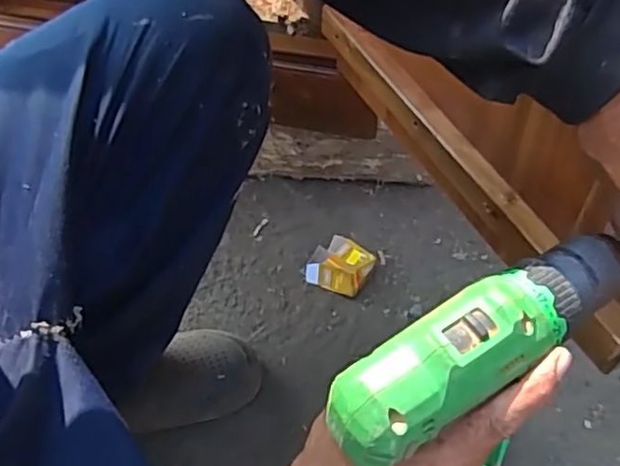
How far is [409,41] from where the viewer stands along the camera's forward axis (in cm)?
33.7

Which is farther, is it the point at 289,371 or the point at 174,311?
the point at 289,371

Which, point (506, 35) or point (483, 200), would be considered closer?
point (506, 35)

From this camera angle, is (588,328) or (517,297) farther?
(588,328)

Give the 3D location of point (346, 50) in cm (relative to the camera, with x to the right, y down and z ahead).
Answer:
(3.6, -17.4, 61.9)

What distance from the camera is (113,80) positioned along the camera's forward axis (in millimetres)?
429

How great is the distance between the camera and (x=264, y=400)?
0.710 metres

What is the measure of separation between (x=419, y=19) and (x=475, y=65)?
0.119 ft

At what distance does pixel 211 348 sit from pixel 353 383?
433mm

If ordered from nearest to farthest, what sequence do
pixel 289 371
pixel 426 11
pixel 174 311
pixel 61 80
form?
pixel 426 11 < pixel 61 80 < pixel 174 311 < pixel 289 371

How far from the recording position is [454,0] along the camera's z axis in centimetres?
29.1

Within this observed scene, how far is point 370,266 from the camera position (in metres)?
0.780

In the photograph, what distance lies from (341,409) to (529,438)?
46.2 cm

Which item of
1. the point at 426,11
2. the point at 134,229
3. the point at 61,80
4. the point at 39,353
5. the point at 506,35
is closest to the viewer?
the point at 506,35

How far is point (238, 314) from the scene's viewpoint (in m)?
0.778

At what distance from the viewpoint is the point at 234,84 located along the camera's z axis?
455mm

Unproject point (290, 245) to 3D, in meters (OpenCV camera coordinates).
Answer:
(-0.025, 0.017, 0.841)

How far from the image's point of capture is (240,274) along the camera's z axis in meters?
0.818

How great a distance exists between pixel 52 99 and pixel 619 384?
0.640 meters

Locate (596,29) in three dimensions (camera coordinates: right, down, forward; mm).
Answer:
(119, -85, 265)

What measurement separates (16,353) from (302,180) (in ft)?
1.821

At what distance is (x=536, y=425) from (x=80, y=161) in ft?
1.753

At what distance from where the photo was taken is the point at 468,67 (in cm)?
31.7
